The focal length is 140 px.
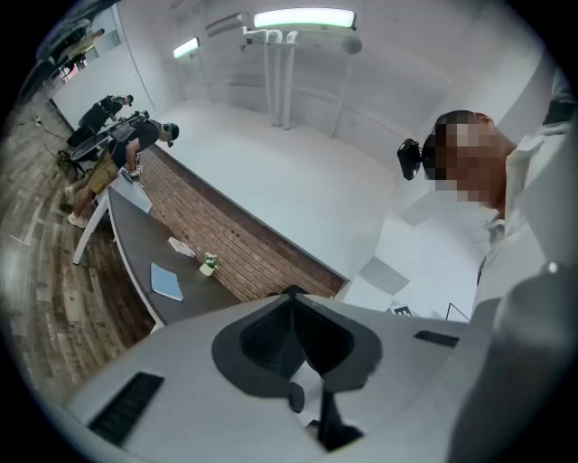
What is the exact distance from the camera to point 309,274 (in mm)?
1181

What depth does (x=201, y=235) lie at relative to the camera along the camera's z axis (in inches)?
49.32

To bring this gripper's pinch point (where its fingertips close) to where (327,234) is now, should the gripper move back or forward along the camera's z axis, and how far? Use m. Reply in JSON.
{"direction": "forward", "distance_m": 1.060}

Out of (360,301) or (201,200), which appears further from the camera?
(201,200)

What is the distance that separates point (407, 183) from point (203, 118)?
3.48 meters

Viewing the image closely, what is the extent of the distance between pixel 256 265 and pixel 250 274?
0.308 feet

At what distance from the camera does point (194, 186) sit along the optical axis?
147.9cm

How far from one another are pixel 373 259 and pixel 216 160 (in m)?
1.97

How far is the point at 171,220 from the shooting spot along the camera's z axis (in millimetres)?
1289

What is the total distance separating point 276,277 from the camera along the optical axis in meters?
1.16

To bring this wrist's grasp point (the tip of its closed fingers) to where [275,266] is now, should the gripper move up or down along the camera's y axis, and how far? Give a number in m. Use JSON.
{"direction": "down", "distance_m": 0.285}

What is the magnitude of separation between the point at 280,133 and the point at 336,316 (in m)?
2.20

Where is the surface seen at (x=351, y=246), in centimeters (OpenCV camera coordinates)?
(53.0, 15.7, 113.7)

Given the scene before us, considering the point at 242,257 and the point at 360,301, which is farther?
the point at 242,257

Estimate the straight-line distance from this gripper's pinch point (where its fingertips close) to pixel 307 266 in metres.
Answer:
1.14

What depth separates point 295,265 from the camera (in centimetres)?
120.6

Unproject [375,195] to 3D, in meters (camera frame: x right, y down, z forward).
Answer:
(0.942, -0.370, 1.375)

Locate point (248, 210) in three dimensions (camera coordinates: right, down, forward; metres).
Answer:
(-0.396, -0.171, 1.229)

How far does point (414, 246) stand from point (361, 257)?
1.577ft

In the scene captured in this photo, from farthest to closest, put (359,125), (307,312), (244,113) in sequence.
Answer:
(244,113) → (359,125) → (307,312)

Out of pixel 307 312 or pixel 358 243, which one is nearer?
pixel 307 312

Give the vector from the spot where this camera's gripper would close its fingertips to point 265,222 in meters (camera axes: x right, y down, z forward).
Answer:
(-0.234, -0.112, 1.082)

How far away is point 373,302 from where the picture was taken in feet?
3.00

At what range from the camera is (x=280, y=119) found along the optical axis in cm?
172.7

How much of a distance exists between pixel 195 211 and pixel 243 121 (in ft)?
5.56

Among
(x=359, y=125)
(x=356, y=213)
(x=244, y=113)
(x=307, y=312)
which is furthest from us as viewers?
(x=244, y=113)

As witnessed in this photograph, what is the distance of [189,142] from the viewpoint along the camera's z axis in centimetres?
165.7
